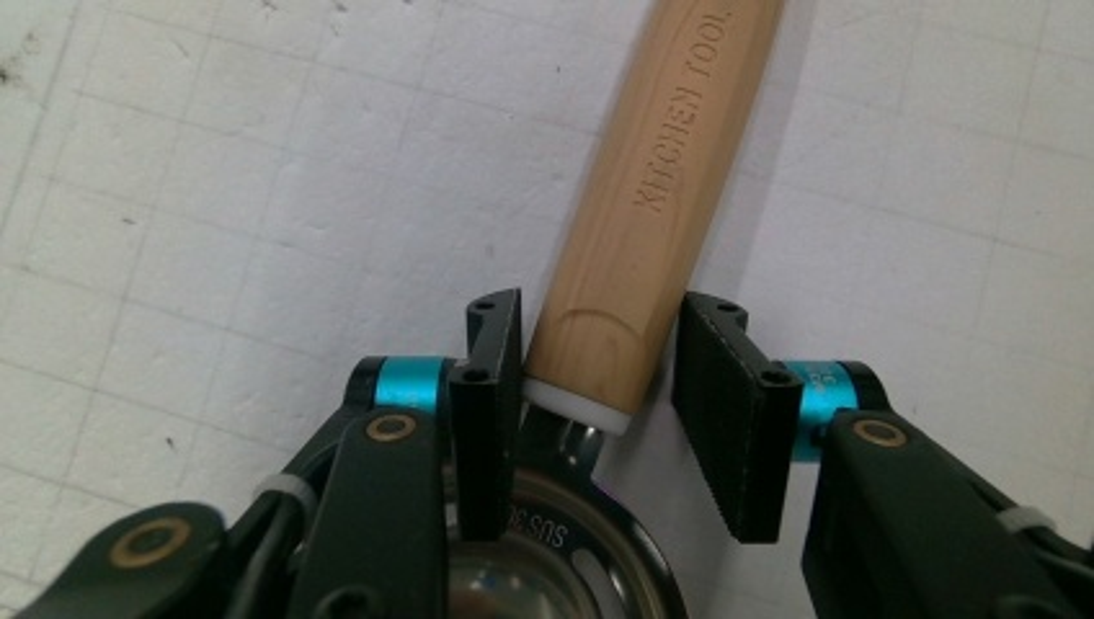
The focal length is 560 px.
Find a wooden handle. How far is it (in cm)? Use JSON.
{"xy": [666, 153], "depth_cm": 9.4}
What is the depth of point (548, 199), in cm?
11.3
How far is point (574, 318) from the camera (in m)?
0.09
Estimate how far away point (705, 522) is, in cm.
10.7
